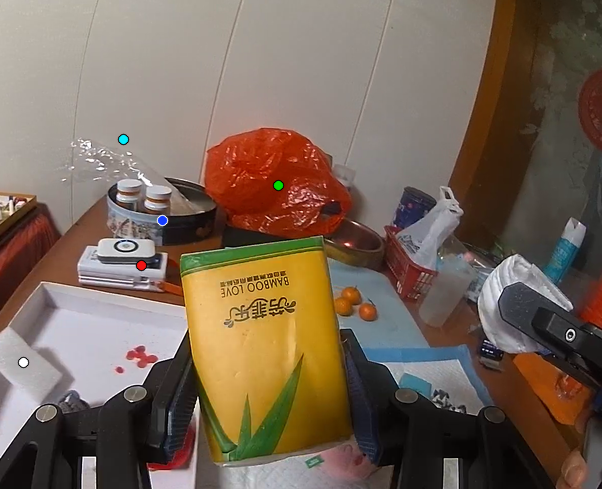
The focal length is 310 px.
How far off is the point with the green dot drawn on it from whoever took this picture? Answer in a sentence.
From the lens, the point with the green dot drawn on it is about 24.7 inches away.
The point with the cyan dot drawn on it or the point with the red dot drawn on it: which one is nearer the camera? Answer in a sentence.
In the depth comparison of the point with the cyan dot drawn on it and the point with the red dot drawn on it, the closer one is the point with the red dot drawn on it.
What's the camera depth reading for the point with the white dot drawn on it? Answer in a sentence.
In camera coordinates, the point with the white dot drawn on it has a depth of 8.5 inches.
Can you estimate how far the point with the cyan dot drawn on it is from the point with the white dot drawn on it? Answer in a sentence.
The straight-line distance between the point with the white dot drawn on it and the point with the cyan dot drawn on it is 26.1 inches.
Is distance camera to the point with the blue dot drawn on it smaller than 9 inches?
Nope.
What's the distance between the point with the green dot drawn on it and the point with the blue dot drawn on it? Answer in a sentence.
distance from the point with the green dot drawn on it to the point with the blue dot drawn on it is roughly 9.6 inches
